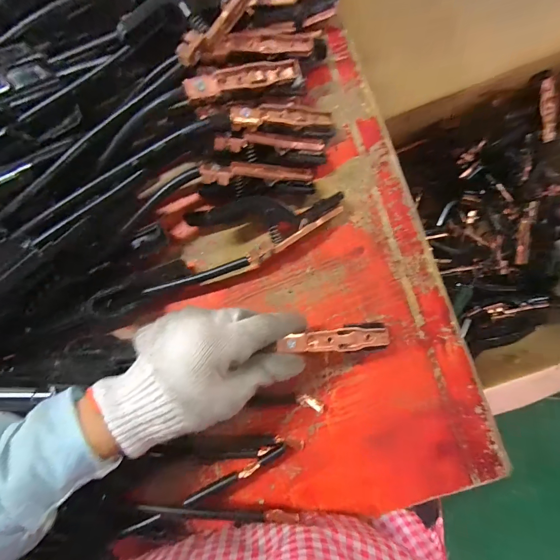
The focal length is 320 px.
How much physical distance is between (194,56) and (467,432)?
38.3cm

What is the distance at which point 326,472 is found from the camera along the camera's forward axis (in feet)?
0.922

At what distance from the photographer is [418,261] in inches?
11.42

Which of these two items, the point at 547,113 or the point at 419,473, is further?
the point at 547,113

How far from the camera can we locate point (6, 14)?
0.273 m

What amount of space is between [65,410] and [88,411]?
17 mm

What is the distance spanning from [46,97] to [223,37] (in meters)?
0.153

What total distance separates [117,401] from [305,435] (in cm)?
16.1

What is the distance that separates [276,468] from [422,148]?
1.677 feet

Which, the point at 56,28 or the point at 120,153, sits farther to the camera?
the point at 56,28

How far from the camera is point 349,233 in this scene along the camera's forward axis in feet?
0.968

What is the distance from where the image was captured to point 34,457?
18.5 centimetres

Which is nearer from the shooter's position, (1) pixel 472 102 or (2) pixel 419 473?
(2) pixel 419 473

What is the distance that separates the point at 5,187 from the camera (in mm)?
257

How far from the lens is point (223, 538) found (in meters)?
0.228

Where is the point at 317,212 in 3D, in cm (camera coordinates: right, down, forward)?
(3.3, -6.0, 28.0)

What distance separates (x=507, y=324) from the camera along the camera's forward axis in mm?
546

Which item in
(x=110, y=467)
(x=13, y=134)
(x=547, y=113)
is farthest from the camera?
(x=547, y=113)

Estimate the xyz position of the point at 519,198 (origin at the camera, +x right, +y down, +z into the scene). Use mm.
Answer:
(393, -134, 521)

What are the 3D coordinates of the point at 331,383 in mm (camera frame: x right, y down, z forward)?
(46, 92, 284)

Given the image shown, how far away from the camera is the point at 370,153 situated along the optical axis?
0.986 feet

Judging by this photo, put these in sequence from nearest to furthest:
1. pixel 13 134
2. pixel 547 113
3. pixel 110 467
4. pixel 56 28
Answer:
pixel 110 467 < pixel 13 134 < pixel 56 28 < pixel 547 113

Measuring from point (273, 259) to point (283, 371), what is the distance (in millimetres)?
111
